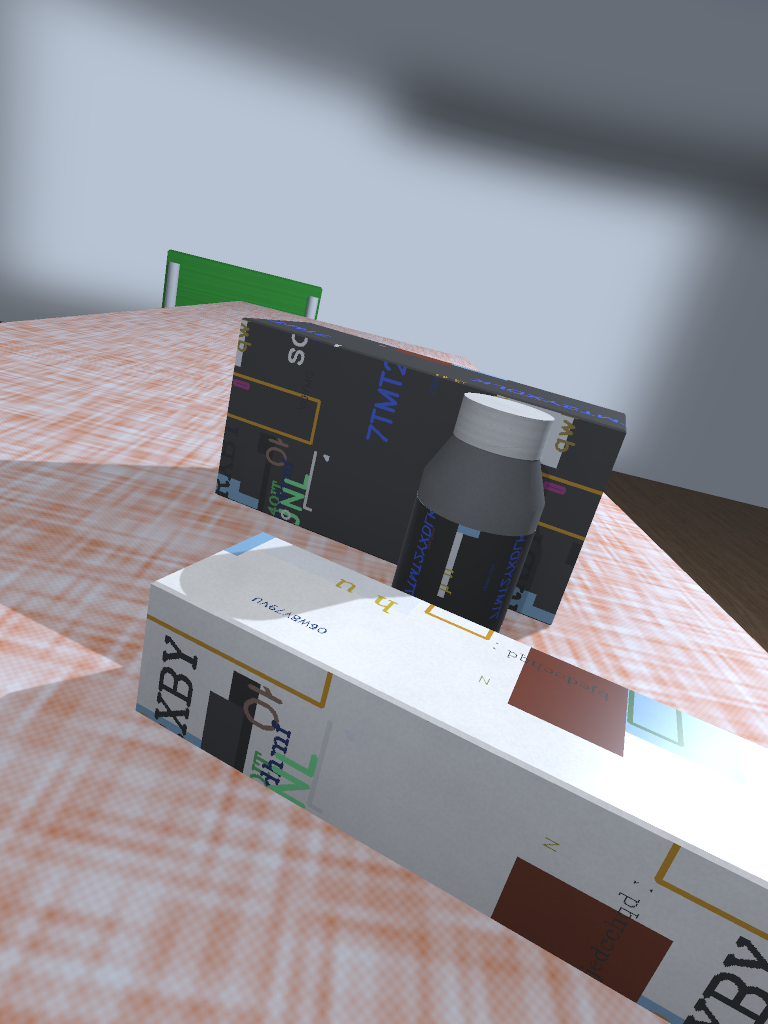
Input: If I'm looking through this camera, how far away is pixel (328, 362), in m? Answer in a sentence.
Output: The depth is 0.265 m.
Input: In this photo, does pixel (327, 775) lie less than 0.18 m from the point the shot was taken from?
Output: yes
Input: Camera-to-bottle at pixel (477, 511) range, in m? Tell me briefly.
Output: Maybe 0.187 m.
